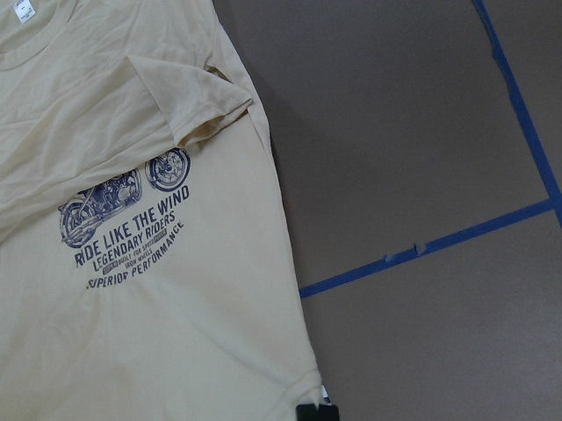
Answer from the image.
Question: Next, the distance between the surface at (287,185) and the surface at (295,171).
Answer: 0.6 in

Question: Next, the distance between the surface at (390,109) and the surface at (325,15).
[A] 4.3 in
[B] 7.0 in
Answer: [A] 4.3 in

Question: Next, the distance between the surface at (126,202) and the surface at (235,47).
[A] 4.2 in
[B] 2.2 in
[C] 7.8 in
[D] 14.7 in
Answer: [C] 7.8 in

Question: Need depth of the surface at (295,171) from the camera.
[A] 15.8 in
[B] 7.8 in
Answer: [A] 15.8 in

